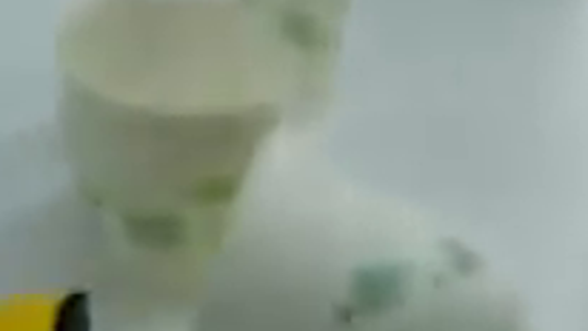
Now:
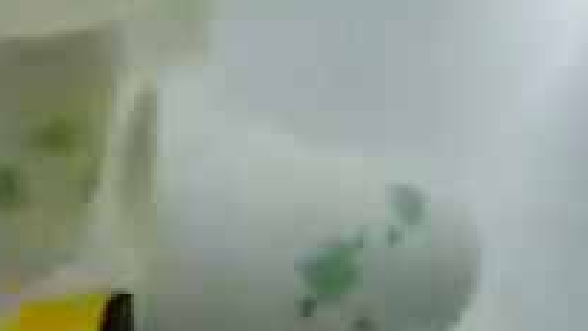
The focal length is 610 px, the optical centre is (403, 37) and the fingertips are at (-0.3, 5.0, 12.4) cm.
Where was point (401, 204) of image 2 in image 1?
[451, 256]
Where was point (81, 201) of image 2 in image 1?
[217, 242]
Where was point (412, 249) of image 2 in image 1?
[457, 302]
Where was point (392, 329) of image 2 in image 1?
out of view
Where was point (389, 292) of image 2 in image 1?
out of view
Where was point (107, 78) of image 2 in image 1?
[255, 144]
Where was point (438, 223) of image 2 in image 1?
[485, 283]
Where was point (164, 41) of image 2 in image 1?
[289, 102]
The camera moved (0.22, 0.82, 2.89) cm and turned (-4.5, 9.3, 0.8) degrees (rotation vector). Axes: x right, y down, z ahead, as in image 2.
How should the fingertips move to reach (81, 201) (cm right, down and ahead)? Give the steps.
In image 1: (217, 242)
Lens distortion: too large to triangulate
Depth by eye ≈ 14.5 cm
Right of the camera ≈ -8.8 cm
Down from the camera ≈ 4.4 cm
Offset = (right, down, depth) − fingertips = (-8.8, 4.4, 14.5) − (-0.3, 5.0, 12.4) = (-8.5, -0.6, 2.1) cm
Between the fingers? no
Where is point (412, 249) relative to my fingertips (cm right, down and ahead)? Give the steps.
In image 1: (457, 302)
Lens distortion: too large to triangulate
Depth by eye ≈ 13.7 cm
Right of the camera ≈ 0.2 cm
Down from the camera ≈ 5.0 cm
Offset = (right, down, depth) − fingertips = (0.2, 5.0, 13.7) − (-0.3, 5.0, 12.4) = (0.5, 0.0, 1.3) cm
Between the fingers? maybe
